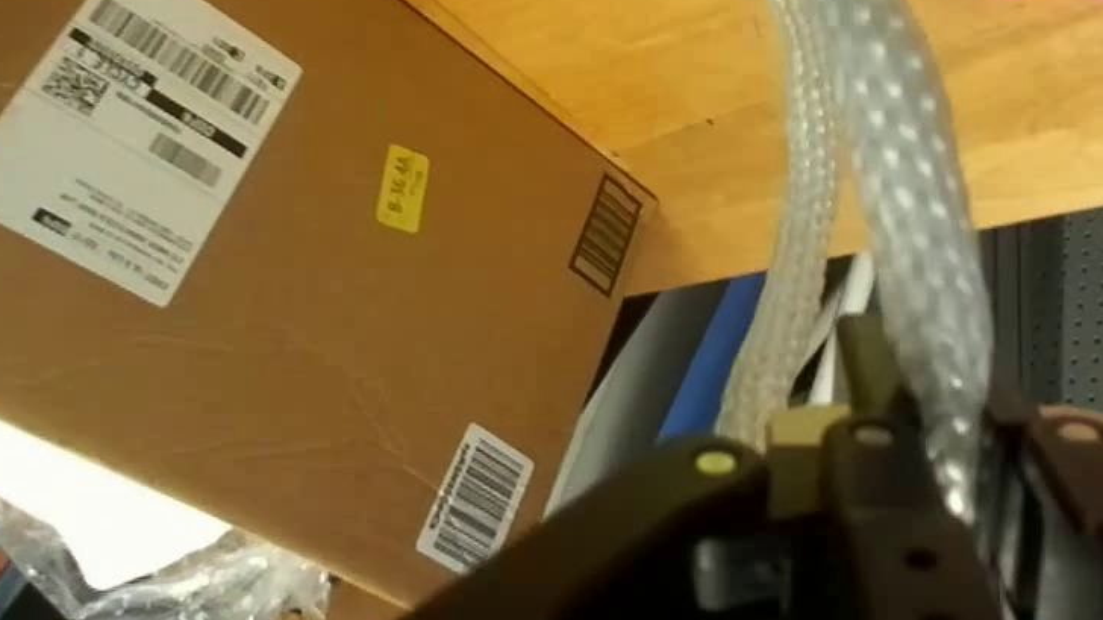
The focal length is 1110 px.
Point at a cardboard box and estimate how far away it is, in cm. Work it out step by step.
Location: (329, 278)
Edge pixels: (70, 449), (408, 8)
Span in the image = √((408 − 70)² + (449 − 8)²) = 556 px
Physical span ≈ 30.5 cm
Depth = focal length × physical span ÷ span in the image = 1110 × 30.5 ÷ 556 = 60.9 cm
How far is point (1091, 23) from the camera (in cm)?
53.7
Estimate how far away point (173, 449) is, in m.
0.522
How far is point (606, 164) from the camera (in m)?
0.749
